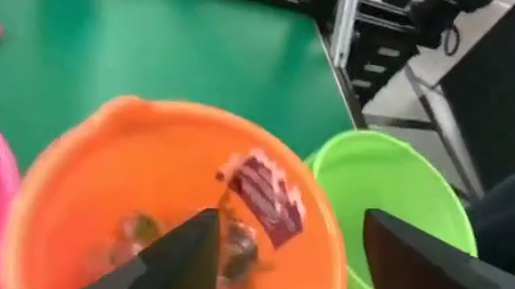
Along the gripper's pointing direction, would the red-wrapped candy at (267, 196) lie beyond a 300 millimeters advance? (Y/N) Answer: N
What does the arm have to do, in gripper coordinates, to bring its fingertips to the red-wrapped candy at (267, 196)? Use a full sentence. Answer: Go 8 millimeters to the left, 52 millimeters down and 135 millimeters forward.
